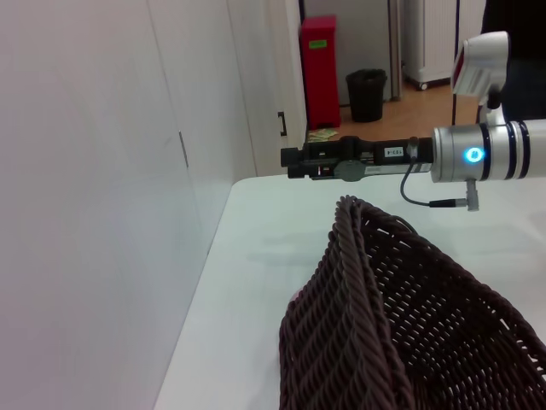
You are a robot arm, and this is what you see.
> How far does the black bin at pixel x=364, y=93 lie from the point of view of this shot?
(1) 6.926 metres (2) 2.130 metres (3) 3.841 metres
2
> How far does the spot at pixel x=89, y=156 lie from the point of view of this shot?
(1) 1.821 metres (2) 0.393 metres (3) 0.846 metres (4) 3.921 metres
2
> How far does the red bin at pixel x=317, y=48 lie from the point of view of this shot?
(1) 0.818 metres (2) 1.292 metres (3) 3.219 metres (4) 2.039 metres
4
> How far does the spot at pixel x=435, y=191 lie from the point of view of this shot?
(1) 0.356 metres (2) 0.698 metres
2
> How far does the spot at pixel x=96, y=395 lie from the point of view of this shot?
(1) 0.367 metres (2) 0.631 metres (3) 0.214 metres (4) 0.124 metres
1
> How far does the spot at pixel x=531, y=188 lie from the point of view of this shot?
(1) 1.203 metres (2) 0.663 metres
2
